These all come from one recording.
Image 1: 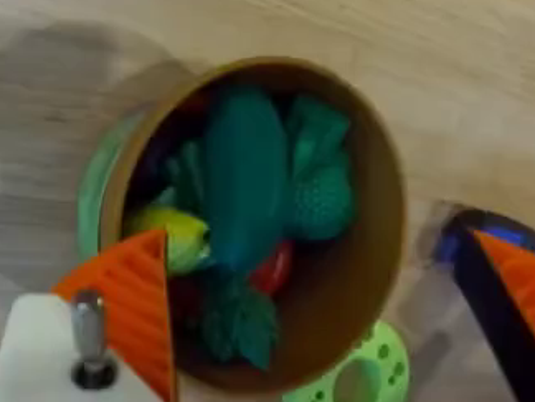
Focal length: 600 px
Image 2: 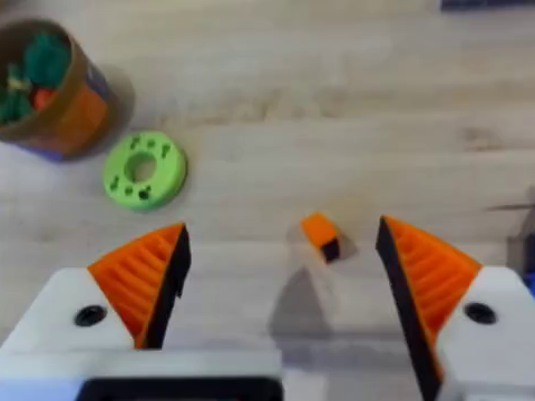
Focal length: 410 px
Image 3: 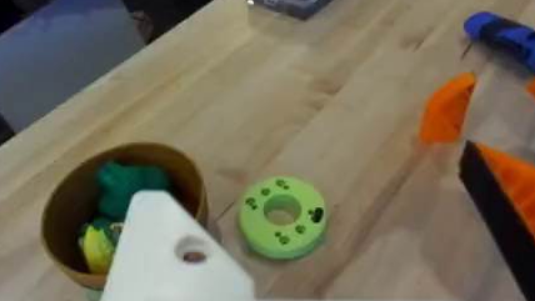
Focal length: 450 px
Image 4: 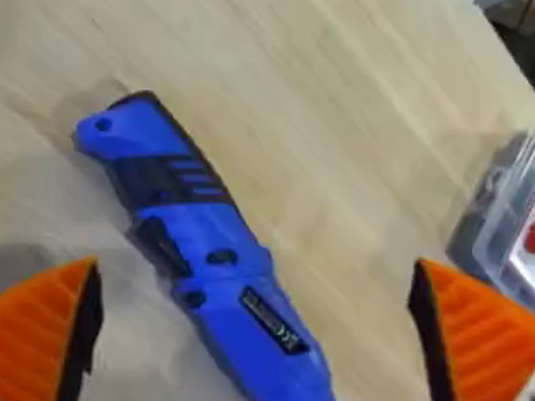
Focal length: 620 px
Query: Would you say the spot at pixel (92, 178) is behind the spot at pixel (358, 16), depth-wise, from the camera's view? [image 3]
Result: No
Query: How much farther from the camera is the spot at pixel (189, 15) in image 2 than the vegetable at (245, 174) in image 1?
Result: 28.7 cm
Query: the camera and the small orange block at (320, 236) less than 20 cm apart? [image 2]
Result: No
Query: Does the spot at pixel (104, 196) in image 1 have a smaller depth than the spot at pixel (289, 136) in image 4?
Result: Yes
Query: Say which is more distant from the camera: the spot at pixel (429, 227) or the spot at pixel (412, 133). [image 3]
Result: The spot at pixel (412, 133)
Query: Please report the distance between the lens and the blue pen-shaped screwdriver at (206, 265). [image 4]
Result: ~29.8 cm
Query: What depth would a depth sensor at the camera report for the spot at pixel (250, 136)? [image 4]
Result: ~36.6 cm
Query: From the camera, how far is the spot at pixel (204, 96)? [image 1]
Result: ~24.9 cm
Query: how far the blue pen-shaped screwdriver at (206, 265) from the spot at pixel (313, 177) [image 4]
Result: ~11.9 cm
